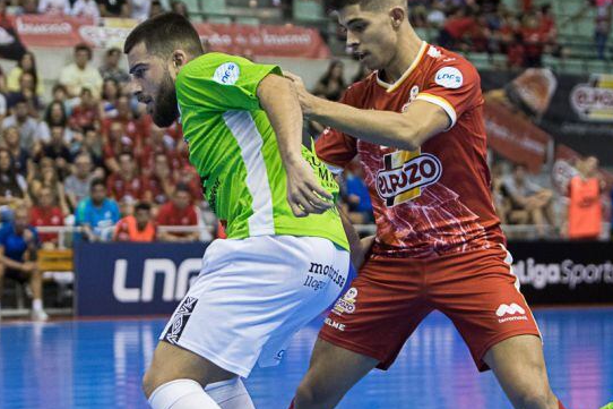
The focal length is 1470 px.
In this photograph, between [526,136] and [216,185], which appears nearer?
[216,185]

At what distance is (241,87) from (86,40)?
19.2 metres

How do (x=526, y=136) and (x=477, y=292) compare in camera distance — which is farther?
(x=526, y=136)

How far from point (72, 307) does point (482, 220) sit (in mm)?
15277

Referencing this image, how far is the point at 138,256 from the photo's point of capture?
20280mm

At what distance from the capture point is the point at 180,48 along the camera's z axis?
5.28m

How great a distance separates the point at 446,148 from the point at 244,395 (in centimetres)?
119

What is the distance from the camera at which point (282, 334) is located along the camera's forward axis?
17.1 feet

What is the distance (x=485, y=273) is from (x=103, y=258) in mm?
15146

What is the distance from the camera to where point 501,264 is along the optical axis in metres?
5.49

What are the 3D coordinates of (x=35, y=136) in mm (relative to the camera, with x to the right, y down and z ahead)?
(-3886, -972, 21184)

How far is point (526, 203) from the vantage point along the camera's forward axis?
79.6ft

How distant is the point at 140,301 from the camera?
20338 millimetres

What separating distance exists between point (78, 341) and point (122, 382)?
427cm

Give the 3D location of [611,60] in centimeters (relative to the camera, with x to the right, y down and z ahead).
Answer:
(612, -288, 2962)

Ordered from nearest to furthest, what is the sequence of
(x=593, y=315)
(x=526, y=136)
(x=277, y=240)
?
(x=277, y=240) < (x=593, y=315) < (x=526, y=136)

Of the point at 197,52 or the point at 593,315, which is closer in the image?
the point at 197,52

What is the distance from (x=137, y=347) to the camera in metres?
15.1

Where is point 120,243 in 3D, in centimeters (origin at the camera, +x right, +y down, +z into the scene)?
(-254, 53, 2011)

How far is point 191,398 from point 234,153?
87 cm

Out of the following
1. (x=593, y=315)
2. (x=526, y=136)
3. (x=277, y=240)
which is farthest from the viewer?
(x=526, y=136)

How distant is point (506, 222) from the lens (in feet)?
78.9

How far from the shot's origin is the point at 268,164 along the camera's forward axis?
5132 mm
